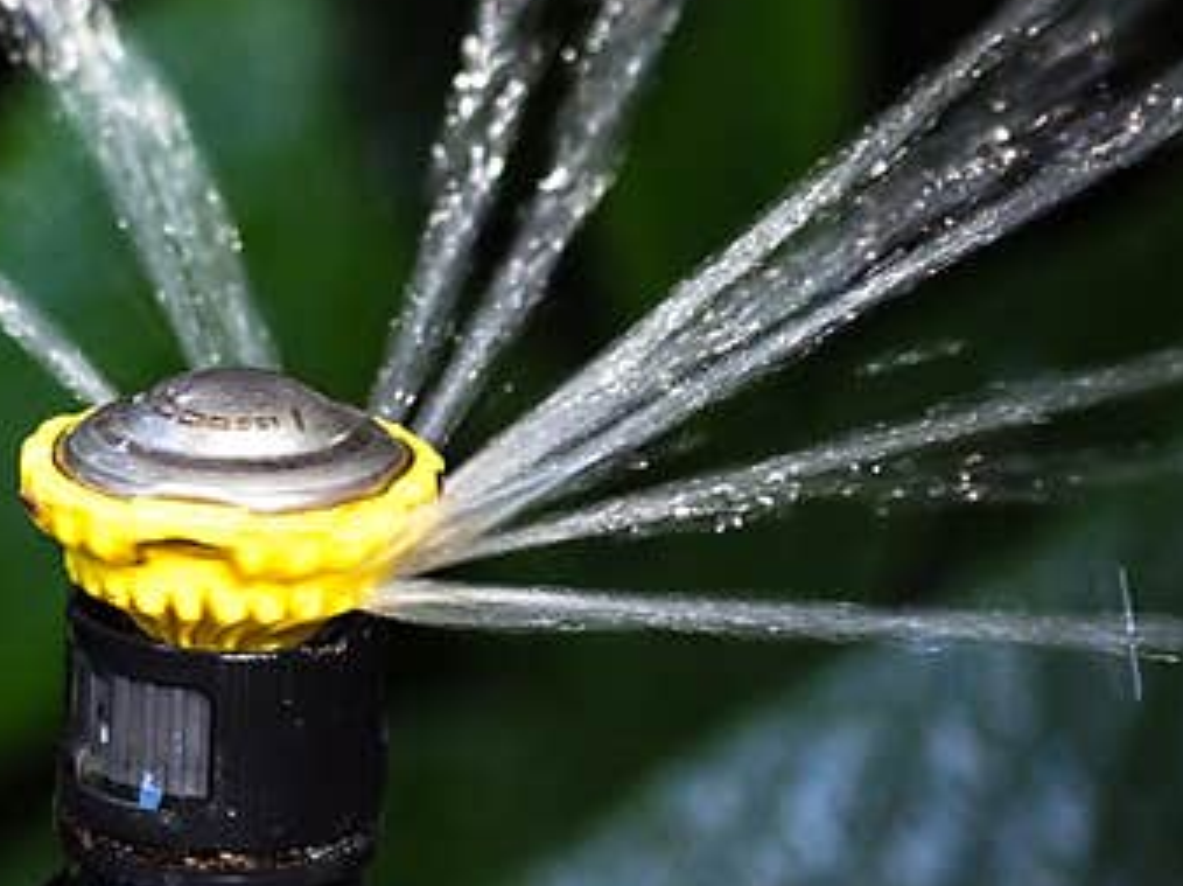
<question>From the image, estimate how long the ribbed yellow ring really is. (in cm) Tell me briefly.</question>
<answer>Best guess, 2.5 centimetres.</answer>
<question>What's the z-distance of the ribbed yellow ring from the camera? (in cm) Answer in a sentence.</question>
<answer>I'd estimate 37.5 centimetres.</answer>
